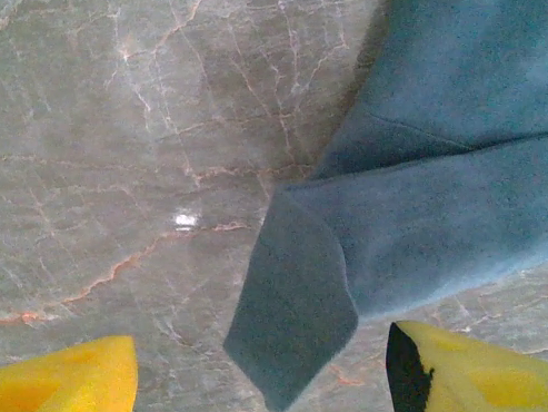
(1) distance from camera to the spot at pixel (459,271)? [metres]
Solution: 0.146 metres
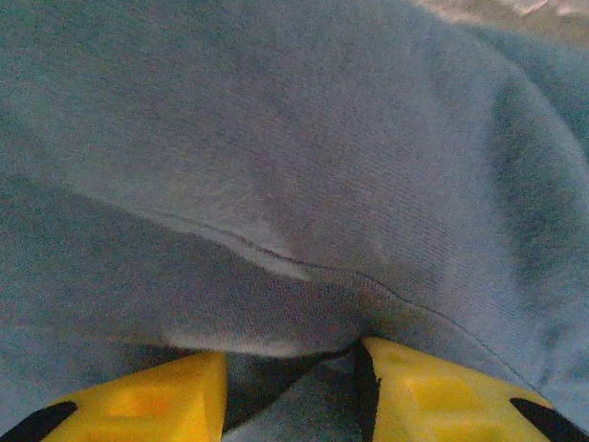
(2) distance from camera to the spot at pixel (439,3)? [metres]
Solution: 0.072 metres
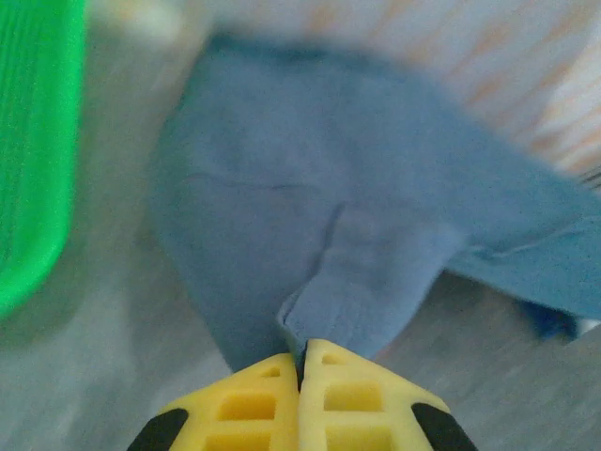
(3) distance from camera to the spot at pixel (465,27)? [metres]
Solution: 0.458 metres
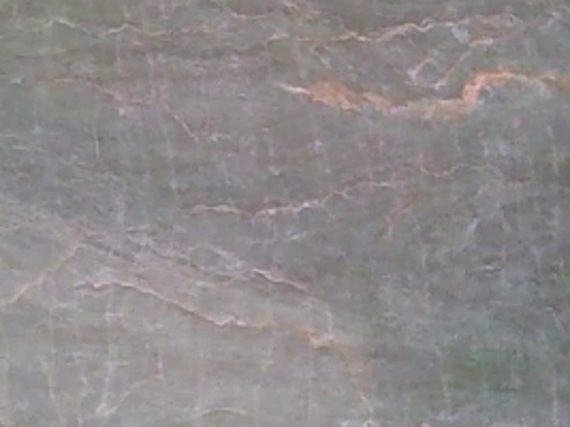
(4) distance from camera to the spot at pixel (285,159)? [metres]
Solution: 0.342 metres
